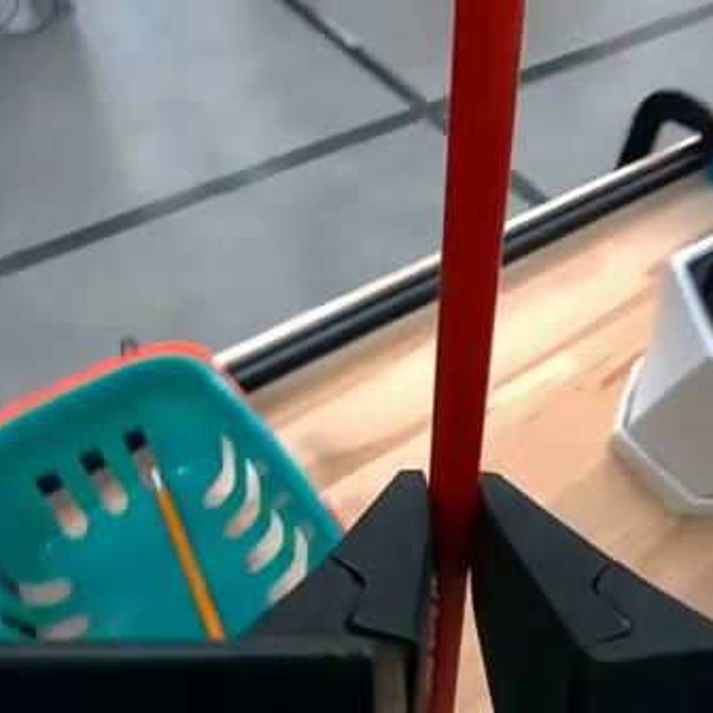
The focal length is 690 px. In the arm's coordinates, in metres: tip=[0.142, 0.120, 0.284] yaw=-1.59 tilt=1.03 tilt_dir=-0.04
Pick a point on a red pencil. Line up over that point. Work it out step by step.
Red pencil: pixel (472, 255)
Where the gripper would land: (460, 508)
Offset right in the picture ≈ -0.002 m
Offset up in the picture ≈ 0.010 m
Picture right, in the arm's axes = (cos(yaw), sin(yaw)) = (cos(-1.59), sin(-1.59)) = (-0.019, -1.000)
Picture up, in the arm's axes = (-sin(yaw), cos(yaw)) = (1.000, -0.019)
Move = offset right · picture right + offset up · picture up = -0.002 · (-0.019, -1.000) + 0.010 · (1.000, -0.019) = (0.010, 0.002) m
Goal = tip + move = (0.142, 0.120) + (0.010, 0.002) = (0.152, 0.122) m
Length of the move = √(0.010² + 0.002²) = 0.010 m
Lined up already (within 0.02 m)? 0.010 < 0.02, so yes
